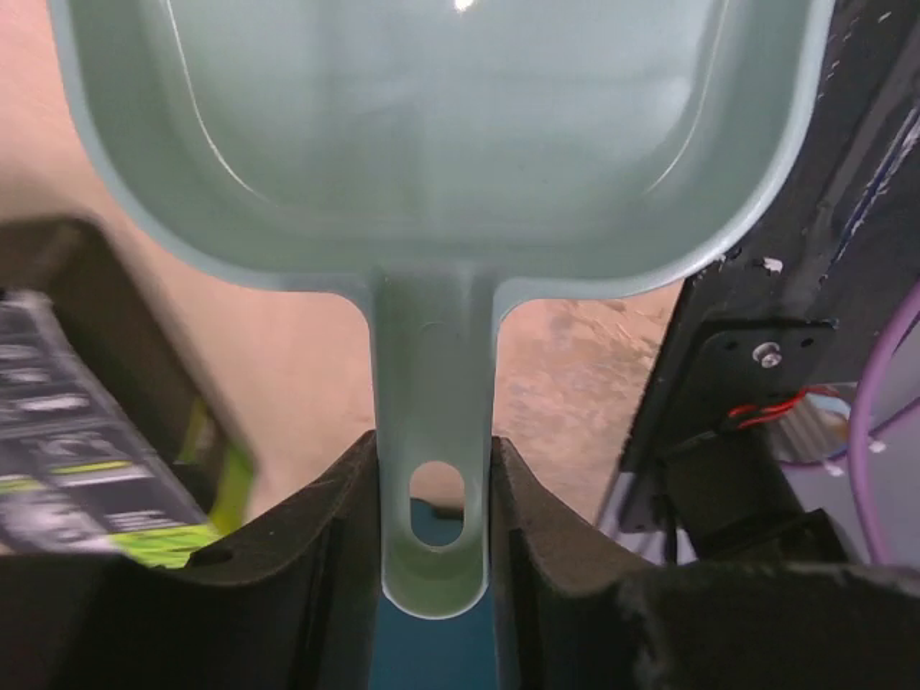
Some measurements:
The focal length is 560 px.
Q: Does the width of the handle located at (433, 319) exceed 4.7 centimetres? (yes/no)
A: No.
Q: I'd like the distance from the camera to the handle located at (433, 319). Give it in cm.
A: 11.7
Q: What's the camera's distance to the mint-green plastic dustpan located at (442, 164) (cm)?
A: 13.3
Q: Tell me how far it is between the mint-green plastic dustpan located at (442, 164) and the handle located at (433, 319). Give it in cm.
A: 4.0
